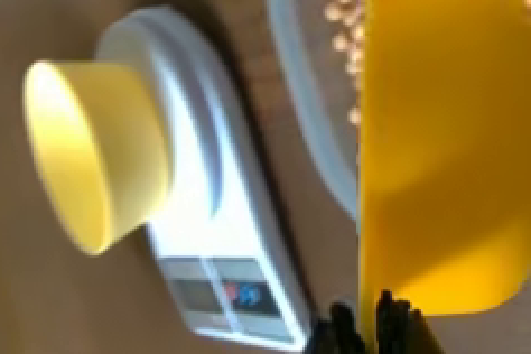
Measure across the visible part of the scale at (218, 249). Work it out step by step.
Real span ≈ 21.9 cm
Opposite edges: (130, 14), (264, 346)
Span in the image = √((264 - 130)² + (346 - 14)²) = 358 px
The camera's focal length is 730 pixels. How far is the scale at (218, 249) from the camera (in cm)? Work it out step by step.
Depth = focal length · real span / span in the image = 730 · 21.9 / 358 = 44.7 cm
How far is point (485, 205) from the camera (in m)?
0.108
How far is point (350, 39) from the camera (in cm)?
25.3
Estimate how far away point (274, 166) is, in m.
0.417
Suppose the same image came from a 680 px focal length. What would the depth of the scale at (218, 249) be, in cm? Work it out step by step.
Depth = focal length · real span / span in the image = 680 · 21.9 / 358 = 41.6 cm
